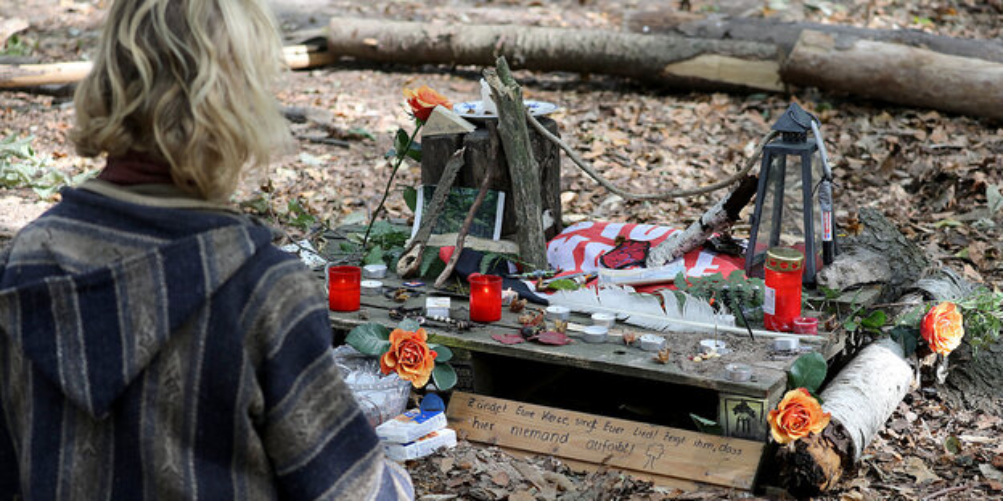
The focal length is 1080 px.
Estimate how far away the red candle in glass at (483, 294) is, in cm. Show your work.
Endpoints: (485, 274), (486, 323)
True size ≈ 19.3 cm
Size in pixels = sqrt((486 - 485)^2 + (323 - 274)^2) = 49 px
Depth = focal length * true size / size in pixels = 1080 * 19.3 / 49 = 425.4 cm
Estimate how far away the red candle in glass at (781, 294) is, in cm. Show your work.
Endpoints: (785, 247), (781, 332)
True size ≈ 32.5 cm
Size in pixels = sqrt((785 - 781)^2 + (332 - 247)^2) = 85 px
Depth = focal length * true size / size in pixels = 1080 * 32.5 / 85 = 412.9 cm
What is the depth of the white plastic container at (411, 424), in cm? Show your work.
Endpoints: (379, 439), (444, 411)
True size ≈ 24.7 cm
Size in pixels = sqrt((444 - 379)^2 + (439 - 411)^2) = 71 px
Depth = focal length * true size / size in pixels = 1080 * 24.7 / 71 = 375.7 cm
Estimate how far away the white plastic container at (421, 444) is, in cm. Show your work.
Endpoints: (387, 455), (456, 436)
True size ≈ 25.3 cm
Size in pixels = sqrt((456 - 387)^2 + (455 - 436)^2) = 72 px
Depth = focal length * true size / size in pixels = 1080 * 25.3 / 72 = 379.5 cm
